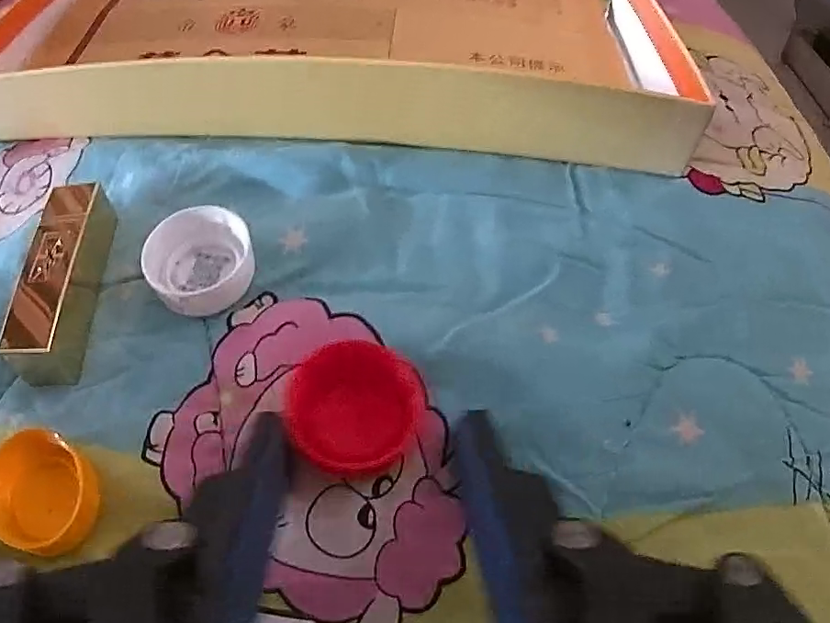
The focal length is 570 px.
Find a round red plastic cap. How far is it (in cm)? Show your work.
Pixel: (352, 403)
Edge pixels: (283, 392), (419, 426)
Apparent size = √((419 - 283)² + (426 - 392)²) = 140 px
Physical size ≈ 3.1 cm
Depth = focal length × physical size / apparent size = 570 × 3.1 / 140 = 12.6 cm
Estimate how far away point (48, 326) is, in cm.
12.7
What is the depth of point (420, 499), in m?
0.12
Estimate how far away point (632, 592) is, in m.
0.06
